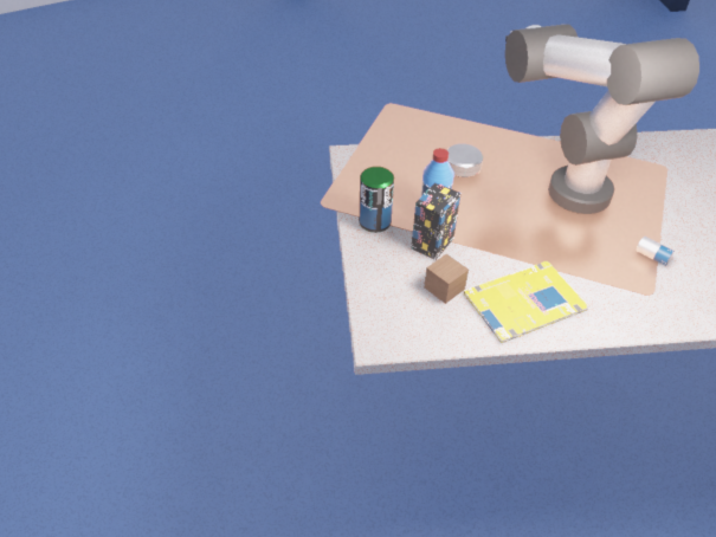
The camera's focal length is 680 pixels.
Q1. Of the box located at 434,220 and the can located at 464,160, which has the smaller depth?
A1. The box

Q2. Of point 220,252 and point 529,280, which has the smaller depth?
A2. Point 529,280

Q3. Of point 458,277 and point 141,474, which has the smaller depth?
A3. Point 458,277

